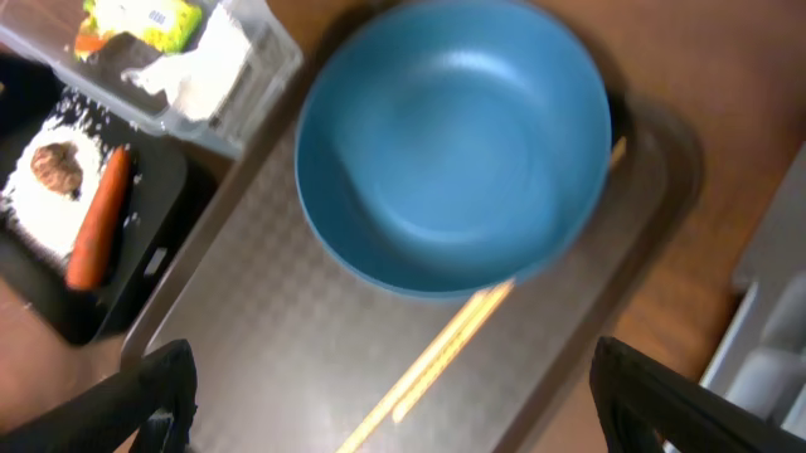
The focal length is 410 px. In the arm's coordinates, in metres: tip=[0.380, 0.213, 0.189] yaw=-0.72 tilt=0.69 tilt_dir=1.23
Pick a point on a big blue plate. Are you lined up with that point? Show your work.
Big blue plate: pixel (455, 130)
Where the gripper would land if it went straight down: (482, 333)
Gap right in the image ≈ -0.014 m
Gap up in the image ≈ 0.147 m
Image right, in the arm's axes = (cos(yaw), sin(yaw)) = (cos(-0.72), sin(-0.72)) = (0.752, -0.659)
Image up, in the arm's axes = (-sin(yaw), cos(yaw)) = (0.659, 0.752)
Move = gap right × image right + gap up × image up = -0.014 × (0.752, -0.659) + 0.147 × (0.659, 0.752) = (0.086, 0.120) m
Target = tip + move = (0.380, 0.213) + (0.086, 0.120) = (0.466, 0.333) m
Distance to move = √(0.086² + 0.120²) = 0.148 m
Lined up (within 0.02 m)? 0.148 ≥ 0.02, so no
